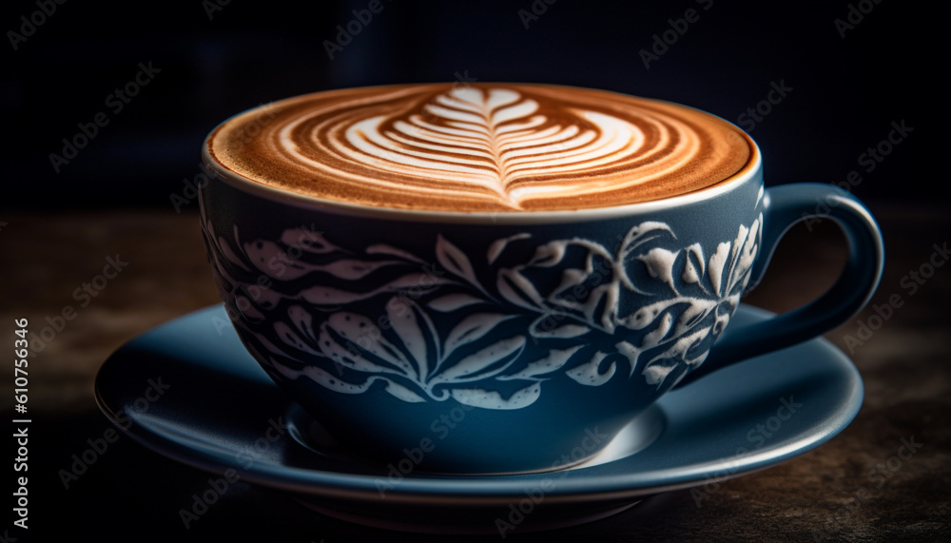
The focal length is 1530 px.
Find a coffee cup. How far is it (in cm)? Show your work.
Position in the image: (499, 264)
Opposite edges: (209, 255), (880, 264)
Size in the image = √((880 - 209)² + (264 - 255)²) = 671 px
Physical size ≈ 12.9 cm
Depth = focal length · physical size / size in the image = 1530 · 12.9 / 671 = 29.4 cm
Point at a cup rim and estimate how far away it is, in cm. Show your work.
Position in the image: (483, 217)
Opposite edges: (205, 164), (757, 175)
Size in the image = √((757 - 205)² + (175 - 164)²) = 552 px
Physical size ≈ 10.0 cm
Depth = focal length · physical size / size in the image = 1530 · 10.0 / 552 = 27.7 cm
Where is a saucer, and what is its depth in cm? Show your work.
Position in the image: (296, 458)
Opposite edges: (102, 407), (832, 436)
Size in the image = √((832 - 102)² + (436 - 407)²) = 731 px
Physical size ≈ 14.9 cm
Depth = focal length · physical size / size in the image = 1530 · 14.9 / 731 = 31.2 cm
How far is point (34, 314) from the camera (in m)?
0.420
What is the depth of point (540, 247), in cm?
27.4
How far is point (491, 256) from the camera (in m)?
0.274
